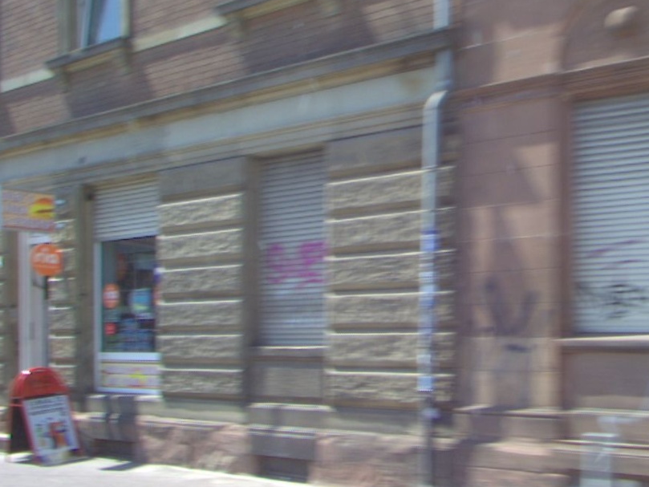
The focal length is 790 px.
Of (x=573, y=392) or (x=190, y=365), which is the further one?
(x=190, y=365)

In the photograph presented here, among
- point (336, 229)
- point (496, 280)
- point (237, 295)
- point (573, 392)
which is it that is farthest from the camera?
point (237, 295)

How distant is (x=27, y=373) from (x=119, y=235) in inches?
107

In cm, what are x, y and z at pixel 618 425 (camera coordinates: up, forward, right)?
(-138, 592, 234)

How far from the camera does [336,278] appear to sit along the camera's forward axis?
25.7ft

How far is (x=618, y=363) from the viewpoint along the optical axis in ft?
19.7

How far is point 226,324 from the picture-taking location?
8.78 metres

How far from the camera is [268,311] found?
878 cm

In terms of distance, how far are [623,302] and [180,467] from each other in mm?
5323

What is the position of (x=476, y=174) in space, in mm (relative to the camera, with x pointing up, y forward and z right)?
(591, 6950, 1346)

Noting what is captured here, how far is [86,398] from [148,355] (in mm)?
1024

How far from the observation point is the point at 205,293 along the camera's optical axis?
357 inches

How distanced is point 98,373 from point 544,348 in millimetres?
6474

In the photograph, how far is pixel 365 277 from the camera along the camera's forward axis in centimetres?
762

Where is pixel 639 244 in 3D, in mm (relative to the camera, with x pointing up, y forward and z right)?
(16, 6182, 2572)

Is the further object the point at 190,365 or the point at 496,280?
the point at 190,365

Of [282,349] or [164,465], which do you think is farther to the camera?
[164,465]

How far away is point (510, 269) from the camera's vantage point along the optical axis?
21.8ft

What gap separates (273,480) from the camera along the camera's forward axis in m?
8.08

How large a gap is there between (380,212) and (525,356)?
6.54ft

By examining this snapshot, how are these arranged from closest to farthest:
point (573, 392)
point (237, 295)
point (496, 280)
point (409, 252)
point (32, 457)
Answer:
point (573, 392)
point (496, 280)
point (409, 252)
point (237, 295)
point (32, 457)

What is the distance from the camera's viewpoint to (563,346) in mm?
6282

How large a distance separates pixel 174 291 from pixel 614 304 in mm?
5155
